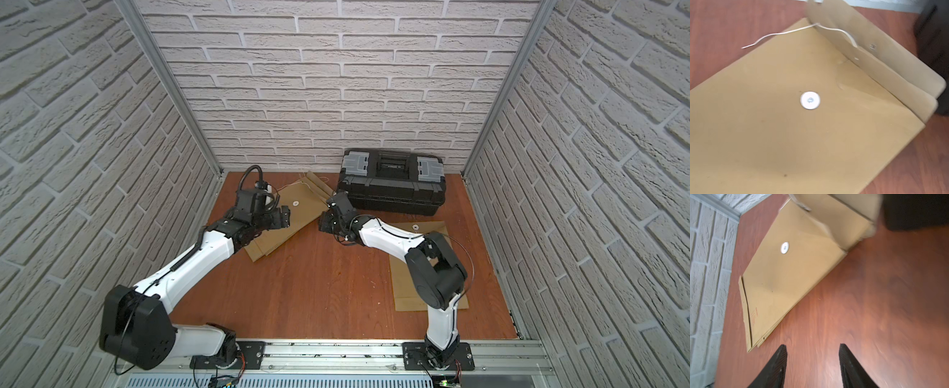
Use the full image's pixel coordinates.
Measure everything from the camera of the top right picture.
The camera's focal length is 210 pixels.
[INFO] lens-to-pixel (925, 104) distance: 29 cm.
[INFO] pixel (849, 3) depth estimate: 46 cm.
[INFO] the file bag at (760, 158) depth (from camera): 25 cm.
